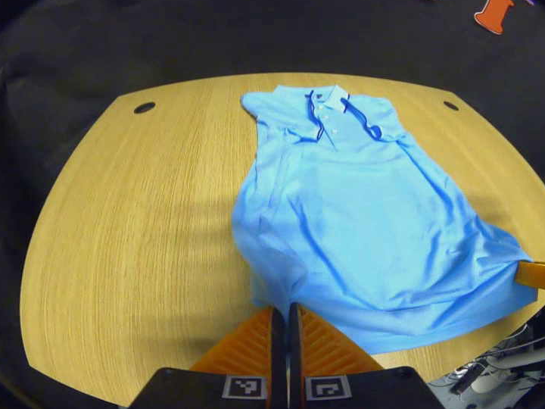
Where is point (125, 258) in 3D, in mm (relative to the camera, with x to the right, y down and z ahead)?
(-173, 70, 239)

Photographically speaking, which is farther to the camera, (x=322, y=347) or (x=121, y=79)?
(x=121, y=79)

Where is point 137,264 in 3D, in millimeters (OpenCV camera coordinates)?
(-153, 75, 235)

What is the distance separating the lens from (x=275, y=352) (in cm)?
9.0

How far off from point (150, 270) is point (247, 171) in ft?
0.62

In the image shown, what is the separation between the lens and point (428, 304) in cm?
18.4

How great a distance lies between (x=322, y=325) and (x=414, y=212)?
8.83 inches

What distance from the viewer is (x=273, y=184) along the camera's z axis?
300 mm

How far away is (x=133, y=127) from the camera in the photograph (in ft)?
1.41

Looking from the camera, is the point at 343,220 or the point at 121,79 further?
the point at 121,79

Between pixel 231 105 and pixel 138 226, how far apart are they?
34.0cm

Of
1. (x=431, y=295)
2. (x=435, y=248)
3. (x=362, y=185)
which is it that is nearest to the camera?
(x=431, y=295)

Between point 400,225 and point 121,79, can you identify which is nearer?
point 400,225

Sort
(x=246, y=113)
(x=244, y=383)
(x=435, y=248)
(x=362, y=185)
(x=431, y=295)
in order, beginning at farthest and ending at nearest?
(x=246, y=113), (x=362, y=185), (x=435, y=248), (x=431, y=295), (x=244, y=383)

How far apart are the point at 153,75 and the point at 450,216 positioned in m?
0.78

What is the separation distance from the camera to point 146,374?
0.15 metres

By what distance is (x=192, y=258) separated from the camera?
24.2 centimetres

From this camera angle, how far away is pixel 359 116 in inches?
16.79

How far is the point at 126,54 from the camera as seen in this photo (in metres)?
0.43

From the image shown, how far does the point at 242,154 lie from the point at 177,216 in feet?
0.47

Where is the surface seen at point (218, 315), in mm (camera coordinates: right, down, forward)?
(-53, 118, 203)

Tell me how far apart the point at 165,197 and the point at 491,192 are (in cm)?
53.3

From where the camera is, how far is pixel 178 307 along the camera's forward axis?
206 millimetres
